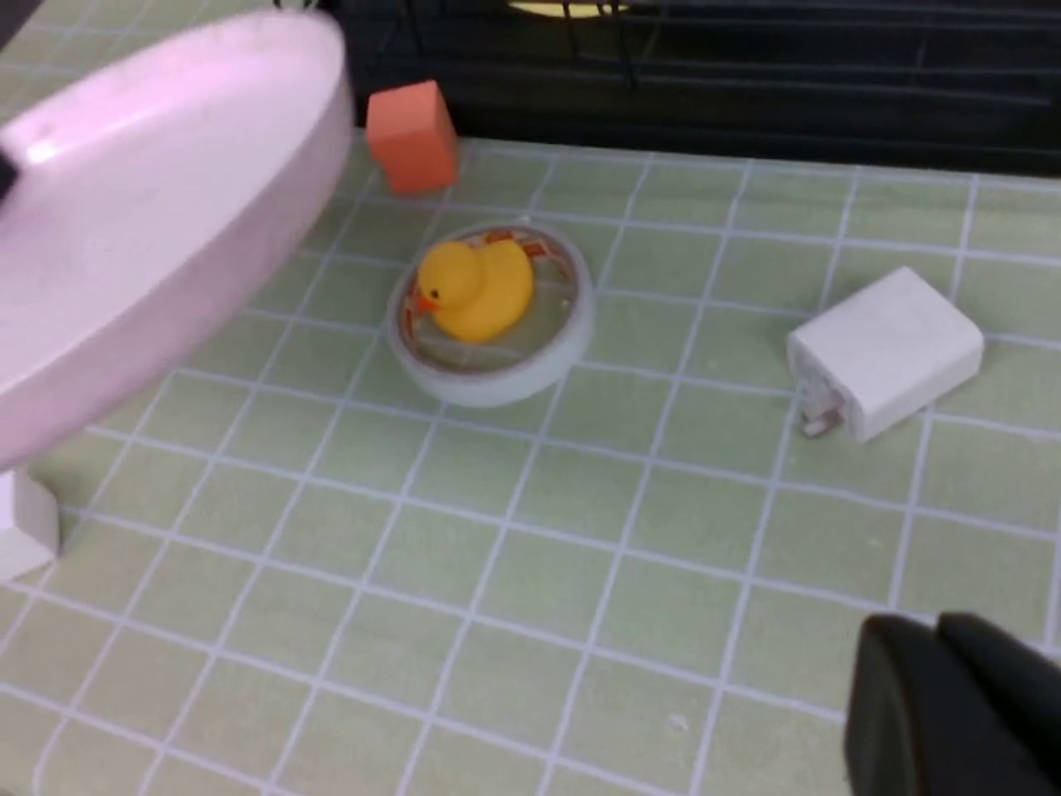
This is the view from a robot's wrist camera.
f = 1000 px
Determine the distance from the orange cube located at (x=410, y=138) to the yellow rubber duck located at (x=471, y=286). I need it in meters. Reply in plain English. The distance from the orange cube located at (x=410, y=138) to the yellow rubber duck located at (x=471, y=286) is 0.10 m.
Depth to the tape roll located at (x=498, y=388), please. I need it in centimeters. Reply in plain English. The camera sees the tape roll located at (x=498, y=388) at a depth of 41 cm.
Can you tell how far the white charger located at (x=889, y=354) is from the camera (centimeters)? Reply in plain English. Looking through the camera, the white charger located at (x=889, y=354) is about 36 cm away.
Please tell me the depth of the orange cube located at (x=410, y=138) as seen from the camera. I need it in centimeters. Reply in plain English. Along the camera's viewing axis, the orange cube located at (x=410, y=138) is 47 cm out.
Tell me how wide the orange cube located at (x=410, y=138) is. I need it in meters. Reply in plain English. For the orange cube located at (x=410, y=138), the width is 0.04 m.
